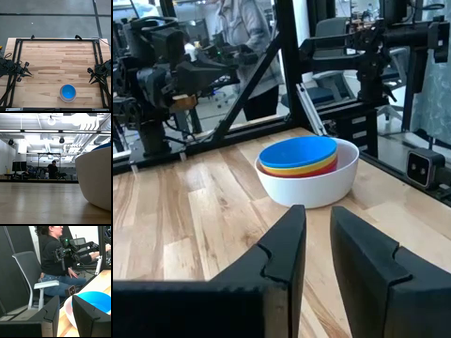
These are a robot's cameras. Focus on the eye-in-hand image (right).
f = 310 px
Query: How far forward must the end effector still travel before its fingertips come level with the pink plastic bowl at pixel <313, 171>? Report lengths in centimetres.
Result: 29.8
Query: what's the side-to-side gap from the fingers to the small round blue plastic bowl at pixel <295, 153>
Report lengths in centimetres. Count right as positive.
Result: -0.7
Query: After going 20 cm forward, am I still short of the small round blue plastic bowl at pixel <295, 153>?
Result: Yes.
